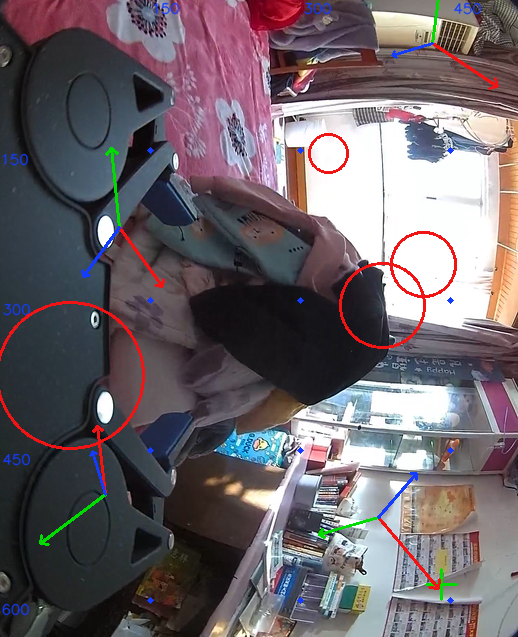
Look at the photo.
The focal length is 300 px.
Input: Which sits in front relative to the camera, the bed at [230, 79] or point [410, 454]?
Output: The bed at [230, 79].
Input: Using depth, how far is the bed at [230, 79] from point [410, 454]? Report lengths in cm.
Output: 192.2 cm.
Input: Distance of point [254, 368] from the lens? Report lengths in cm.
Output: 36.2 cm.
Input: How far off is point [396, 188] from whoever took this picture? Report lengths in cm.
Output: 283.6 cm.
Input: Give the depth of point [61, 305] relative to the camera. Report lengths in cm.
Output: 4.8 cm.
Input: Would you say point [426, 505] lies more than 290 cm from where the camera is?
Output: No.
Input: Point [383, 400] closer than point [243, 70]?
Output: No.
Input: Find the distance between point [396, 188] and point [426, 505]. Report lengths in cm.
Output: 303.4 cm.
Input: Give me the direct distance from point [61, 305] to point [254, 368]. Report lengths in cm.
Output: 32.2 cm.
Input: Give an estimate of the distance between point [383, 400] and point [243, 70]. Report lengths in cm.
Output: 182.6 cm.
